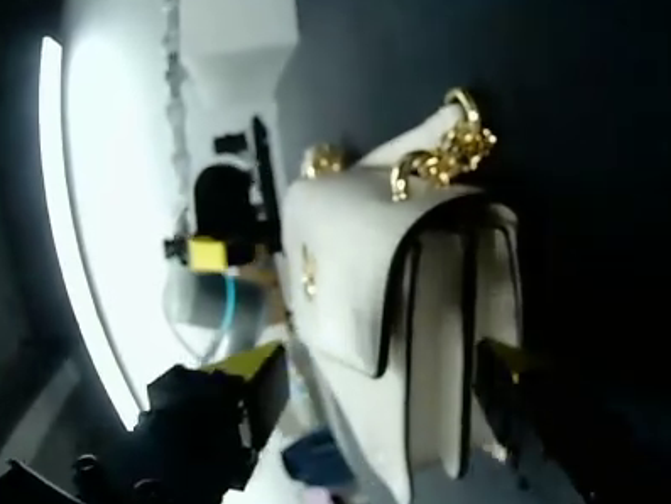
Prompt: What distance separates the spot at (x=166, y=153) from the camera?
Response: About 2.290 meters

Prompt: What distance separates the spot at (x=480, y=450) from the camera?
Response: About 0.166 meters

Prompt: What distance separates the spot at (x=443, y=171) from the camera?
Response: About 0.119 meters

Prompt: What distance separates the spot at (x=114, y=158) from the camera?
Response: About 2.273 meters

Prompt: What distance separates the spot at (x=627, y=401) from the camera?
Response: About 0.072 meters

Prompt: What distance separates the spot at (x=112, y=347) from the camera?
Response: About 2.573 meters

